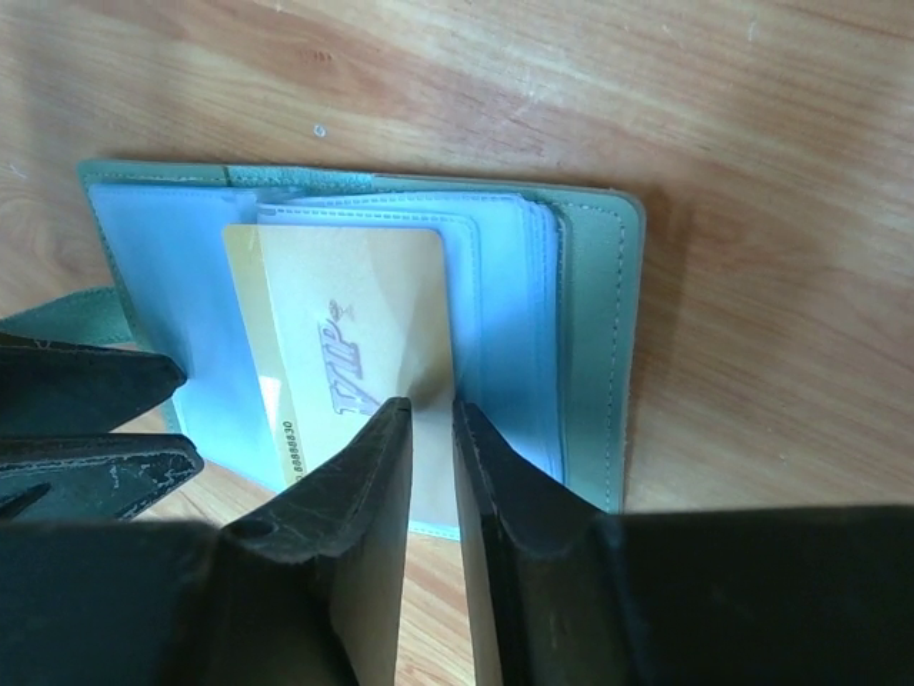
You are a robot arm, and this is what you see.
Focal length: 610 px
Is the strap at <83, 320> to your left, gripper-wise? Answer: yes
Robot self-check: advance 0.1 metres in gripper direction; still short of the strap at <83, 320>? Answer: no
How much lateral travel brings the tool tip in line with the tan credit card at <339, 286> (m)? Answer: left: 0.018
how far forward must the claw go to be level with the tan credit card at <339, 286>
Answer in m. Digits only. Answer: 0.020
